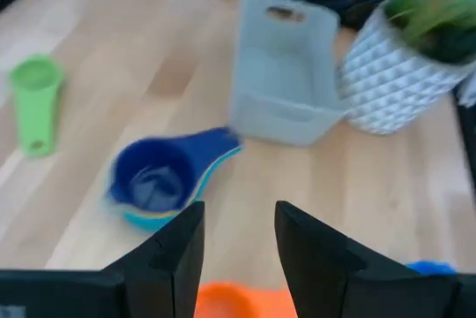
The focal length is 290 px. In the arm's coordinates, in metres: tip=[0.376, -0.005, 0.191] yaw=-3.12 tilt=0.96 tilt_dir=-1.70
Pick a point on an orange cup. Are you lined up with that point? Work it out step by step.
Orange cup: at (228, 300)
Where the gripper would land if lowered straight down: (181, 296)
Gap right in the image ≈ 0.039 m
Gap up in the image ≈ -0.006 m
Image right, in the arm's axes = (cos(yaw), sin(yaw)) = (cos(-3.12), sin(-3.12)) = (-1.000, -0.022)
Image up, in the arm's axes = (-sin(yaw), cos(yaw)) = (0.022, -1.000)
Move = gap right × image right + gap up × image up = 0.039 × (-1.000, -0.022) + (-0.006) × (0.022, -1.000) = (-0.039, 0.005) m
New position = tip + move = (0.376, -0.005) + (-0.039, 0.005) = (0.337, 0.000) m
Distance to move = √((-0.039)² + 0.005²) = 0.039 m
Lined up (within 0.02 m)? 0.039 ≥ 0.02, so no
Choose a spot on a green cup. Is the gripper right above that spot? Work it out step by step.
Green cup: at (36, 76)
Where the gripper would land if lowered straight down: (181, 296)
Gap right in the image ≈ -0.195 m
Gap up in the image ≈ 0.236 m
Image right, in the arm's axes = (cos(yaw), sin(yaw)) = (cos(-3.12), sin(-3.12)) = (-1.000, -0.022)
Image up, in the arm's axes = (-sin(yaw), cos(yaw)) = (0.022, -1.000)
Move = gap right × image right + gap up × image up = -0.195 × (-1.000, -0.022) + 0.236 × (0.022, -1.000) = (0.200, -0.232) m
New position = tip + move = (0.376, -0.005) + (0.200, -0.232) = (0.576, -0.237) m
Distance to move = √(0.200² + (-0.232)²) = 0.306 m
Lined up (within 0.02 m)? 0.306 ≥ 0.02, so no
